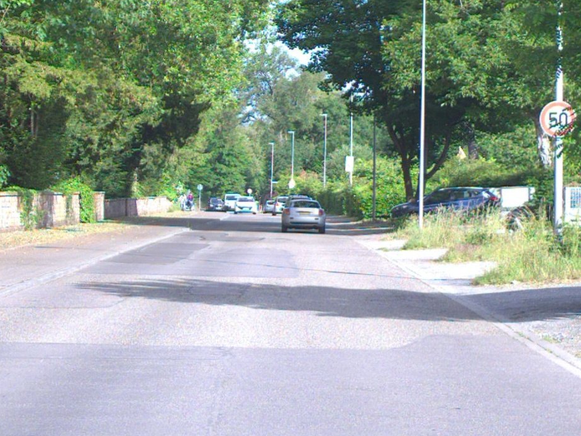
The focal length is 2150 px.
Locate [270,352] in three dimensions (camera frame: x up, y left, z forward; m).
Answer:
(-1.17, 0.18, 18.97)

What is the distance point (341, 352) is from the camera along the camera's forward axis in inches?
757

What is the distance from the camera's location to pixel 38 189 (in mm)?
69406

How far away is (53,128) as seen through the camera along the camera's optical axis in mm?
77921

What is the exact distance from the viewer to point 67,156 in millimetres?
78175

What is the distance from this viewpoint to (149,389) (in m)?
15.3

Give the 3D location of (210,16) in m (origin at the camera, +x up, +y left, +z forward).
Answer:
(5.60, 2.23, 60.47)

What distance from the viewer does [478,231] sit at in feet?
156

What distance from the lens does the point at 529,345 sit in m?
20.6

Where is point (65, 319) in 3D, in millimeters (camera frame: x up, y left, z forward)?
(-1072, 2381, 22726)

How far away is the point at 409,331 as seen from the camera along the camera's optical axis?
2219 centimetres

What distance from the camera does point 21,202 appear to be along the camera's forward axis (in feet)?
214
